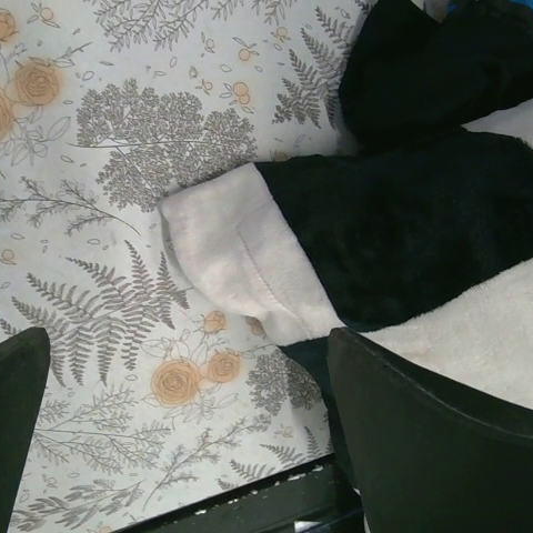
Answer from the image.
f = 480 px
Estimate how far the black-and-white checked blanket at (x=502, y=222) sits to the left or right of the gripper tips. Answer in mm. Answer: right: 176
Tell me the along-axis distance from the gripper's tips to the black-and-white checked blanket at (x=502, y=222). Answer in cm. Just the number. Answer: 11.4
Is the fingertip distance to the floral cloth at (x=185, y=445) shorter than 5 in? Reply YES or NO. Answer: NO.
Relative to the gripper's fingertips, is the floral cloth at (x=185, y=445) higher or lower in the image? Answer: Lower.
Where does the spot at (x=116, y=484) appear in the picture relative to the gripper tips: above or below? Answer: Below.
